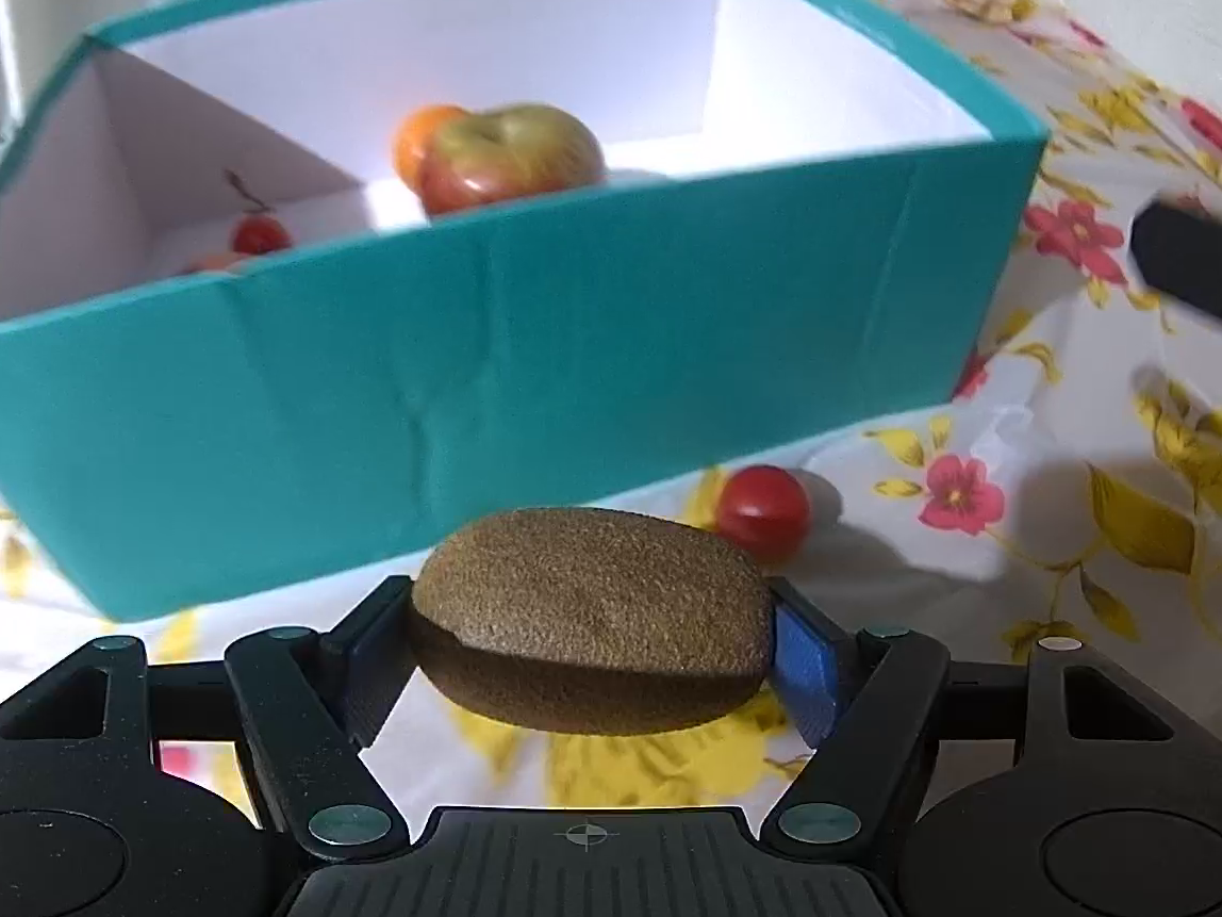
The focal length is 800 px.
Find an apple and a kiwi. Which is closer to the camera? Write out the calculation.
Apple: at (513, 151), depth ≈ 26.7 cm
Kiwi: at (608, 622), depth ≈ 11.5 cm
Compare the depths: 11.5 < 26.7
Closer to the camera: kiwi
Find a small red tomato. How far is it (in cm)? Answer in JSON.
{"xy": [761, 507], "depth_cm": 21.2}
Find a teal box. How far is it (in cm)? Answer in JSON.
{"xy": [791, 247], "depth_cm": 17.8}
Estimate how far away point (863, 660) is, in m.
0.10
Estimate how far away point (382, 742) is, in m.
0.18
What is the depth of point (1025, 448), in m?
0.24
